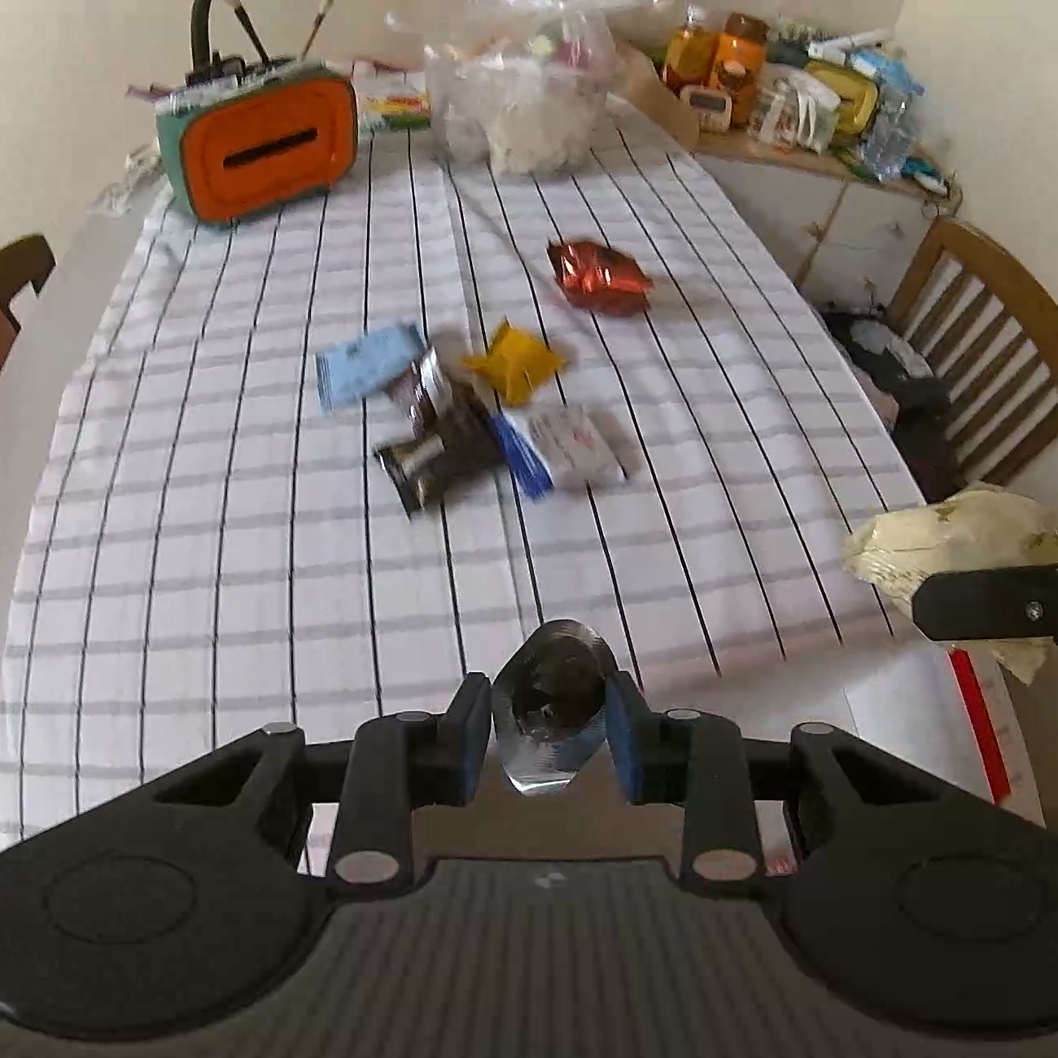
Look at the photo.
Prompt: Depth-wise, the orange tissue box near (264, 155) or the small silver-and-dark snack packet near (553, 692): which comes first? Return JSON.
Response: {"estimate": "small silver-and-dark snack packet"}

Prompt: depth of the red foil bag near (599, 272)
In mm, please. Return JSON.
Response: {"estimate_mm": 419}

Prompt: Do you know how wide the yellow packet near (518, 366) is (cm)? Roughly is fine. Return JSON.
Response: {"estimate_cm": 5}

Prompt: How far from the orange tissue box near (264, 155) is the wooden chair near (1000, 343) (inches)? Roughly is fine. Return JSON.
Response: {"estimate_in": 45}

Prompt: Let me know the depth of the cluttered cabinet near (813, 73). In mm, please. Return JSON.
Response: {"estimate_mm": 723}

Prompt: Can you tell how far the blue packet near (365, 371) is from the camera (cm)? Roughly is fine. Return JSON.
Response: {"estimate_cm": 40}

